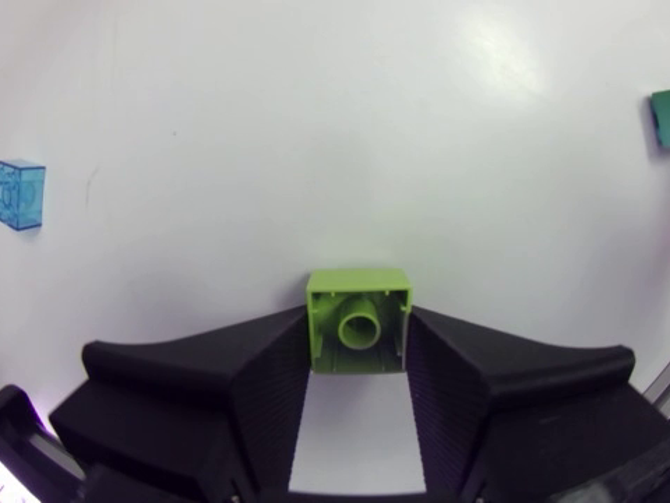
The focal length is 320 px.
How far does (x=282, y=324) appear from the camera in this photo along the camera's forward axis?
0.259 ft

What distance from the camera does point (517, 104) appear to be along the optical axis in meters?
0.099

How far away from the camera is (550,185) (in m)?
0.106

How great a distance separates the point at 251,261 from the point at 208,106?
0.197 feet

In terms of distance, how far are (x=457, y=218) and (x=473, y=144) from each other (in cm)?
2.8

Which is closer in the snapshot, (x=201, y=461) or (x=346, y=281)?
(x=201, y=461)

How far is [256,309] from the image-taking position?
119 millimetres

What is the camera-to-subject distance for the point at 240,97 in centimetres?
10.1

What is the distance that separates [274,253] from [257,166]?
32mm

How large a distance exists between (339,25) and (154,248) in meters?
0.112

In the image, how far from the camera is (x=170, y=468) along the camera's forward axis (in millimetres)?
31

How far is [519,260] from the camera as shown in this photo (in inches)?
4.45

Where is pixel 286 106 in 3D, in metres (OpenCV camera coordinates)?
(-0.018, -0.050, 0.102)

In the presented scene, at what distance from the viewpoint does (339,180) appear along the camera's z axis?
0.352 feet

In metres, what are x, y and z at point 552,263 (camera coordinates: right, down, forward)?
(0.093, 0.007, 0.113)

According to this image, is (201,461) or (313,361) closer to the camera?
(201,461)
